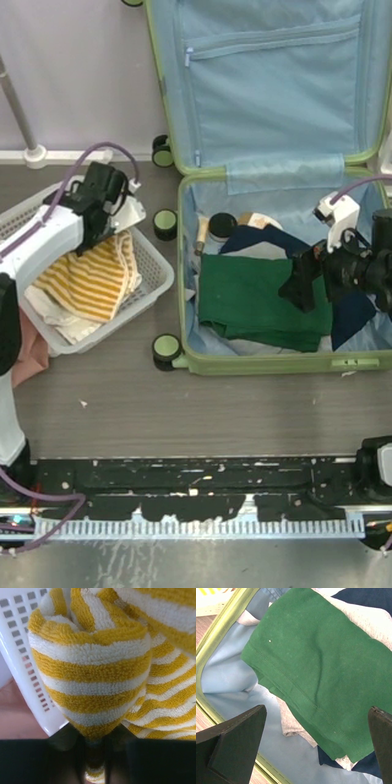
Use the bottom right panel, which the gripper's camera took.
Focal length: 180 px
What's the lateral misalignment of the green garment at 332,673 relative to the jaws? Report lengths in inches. right 1 inch
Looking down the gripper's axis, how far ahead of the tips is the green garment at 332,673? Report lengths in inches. about 4 inches
